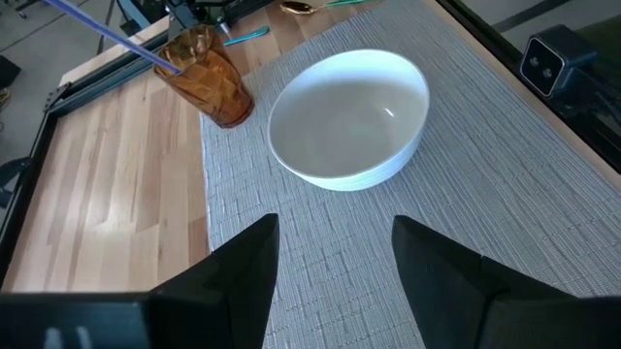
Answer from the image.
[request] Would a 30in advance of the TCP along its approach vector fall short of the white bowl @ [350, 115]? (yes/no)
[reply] no
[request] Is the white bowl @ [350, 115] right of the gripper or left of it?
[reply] right
